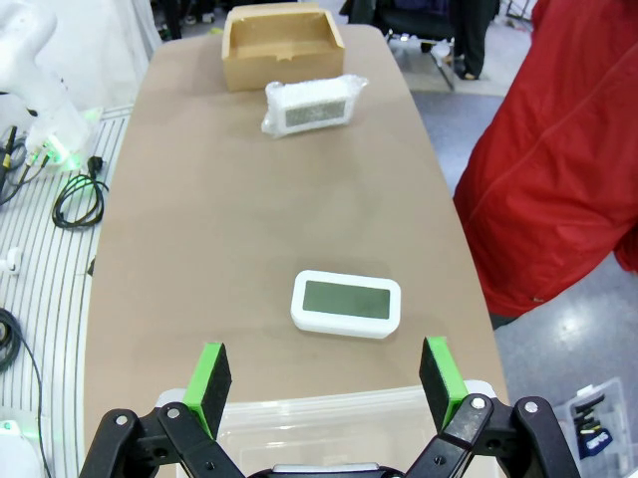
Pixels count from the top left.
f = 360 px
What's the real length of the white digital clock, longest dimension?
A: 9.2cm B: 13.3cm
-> B
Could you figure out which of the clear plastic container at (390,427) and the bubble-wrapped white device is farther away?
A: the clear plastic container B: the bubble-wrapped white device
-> B
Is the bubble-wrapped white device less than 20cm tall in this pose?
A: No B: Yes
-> B
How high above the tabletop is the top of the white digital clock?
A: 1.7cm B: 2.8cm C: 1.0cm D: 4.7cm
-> D
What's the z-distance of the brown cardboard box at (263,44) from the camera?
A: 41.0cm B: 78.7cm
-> B
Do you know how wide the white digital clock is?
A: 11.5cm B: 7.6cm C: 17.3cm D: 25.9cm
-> B
